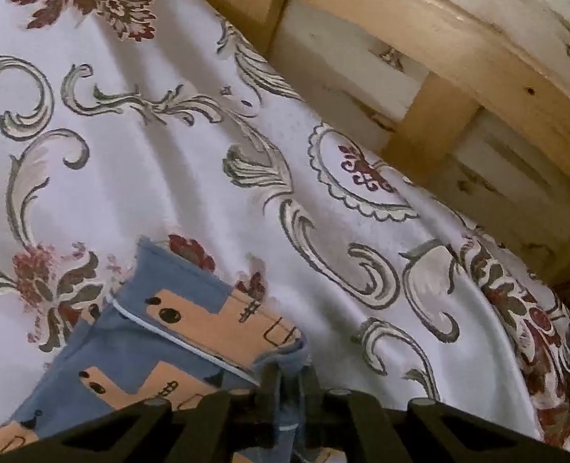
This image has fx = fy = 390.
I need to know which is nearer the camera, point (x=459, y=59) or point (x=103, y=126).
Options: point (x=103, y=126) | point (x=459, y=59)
point (x=103, y=126)
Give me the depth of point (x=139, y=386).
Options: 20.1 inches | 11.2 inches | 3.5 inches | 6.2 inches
6.2 inches
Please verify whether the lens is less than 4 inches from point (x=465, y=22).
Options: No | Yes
No
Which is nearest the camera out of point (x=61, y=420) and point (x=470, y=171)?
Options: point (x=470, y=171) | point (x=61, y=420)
point (x=61, y=420)
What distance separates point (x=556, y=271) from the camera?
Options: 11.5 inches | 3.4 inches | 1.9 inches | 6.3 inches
11.5 inches
